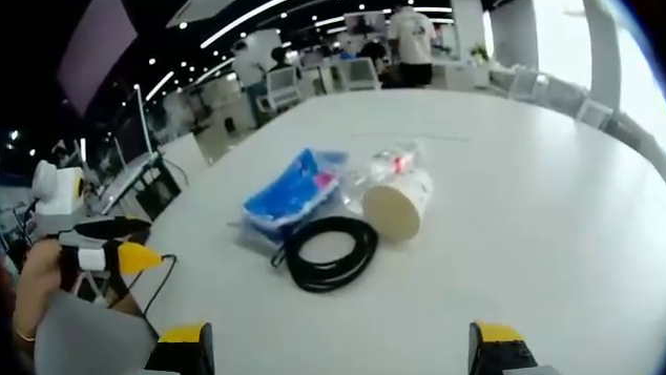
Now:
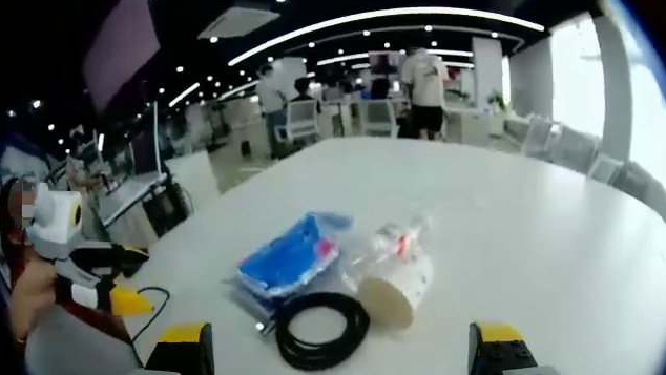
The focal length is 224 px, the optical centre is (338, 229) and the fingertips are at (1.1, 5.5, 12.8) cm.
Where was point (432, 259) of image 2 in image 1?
[429, 176]
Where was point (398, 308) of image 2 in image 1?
[404, 214]
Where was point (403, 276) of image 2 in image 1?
[405, 183]
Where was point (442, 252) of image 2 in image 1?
[438, 177]
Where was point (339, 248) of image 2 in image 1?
[339, 177]
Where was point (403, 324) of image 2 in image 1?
[411, 232]
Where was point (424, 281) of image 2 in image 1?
[425, 190]
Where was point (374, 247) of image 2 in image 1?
[371, 171]
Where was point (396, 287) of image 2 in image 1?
[399, 190]
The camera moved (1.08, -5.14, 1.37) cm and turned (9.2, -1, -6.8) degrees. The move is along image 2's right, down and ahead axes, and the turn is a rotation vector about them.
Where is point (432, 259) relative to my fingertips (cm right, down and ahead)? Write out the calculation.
In image 1: (429, 176)
Lens distortion: too large to triangulate
Estimated depth ~ 31.6 cm
Right of the camera ~ 14.2 cm
Down from the camera ~ 4.7 cm
Offset = (right, down, depth) - fingertips = (14.2, 4.7, 31.6) - (1.1, 5.5, 12.8) = (13.1, -0.8, 18.8) cm
If I closed now, would that point be between the fingertips? no
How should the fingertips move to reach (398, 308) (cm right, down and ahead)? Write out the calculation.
In image 1: (404, 214)
Lens distortion: too large to triangulate
Estimated depth ~ 21.0 cm
Right of the camera ~ 6.1 cm
Down from the camera ~ 8.0 cm
Offset = (right, down, depth) - fingertips = (6.1, 8.0, 21.0) - (1.1, 5.5, 12.8) = (5.0, 2.5, 8.2) cm
If I closed now, would that point be between the fingertips? no
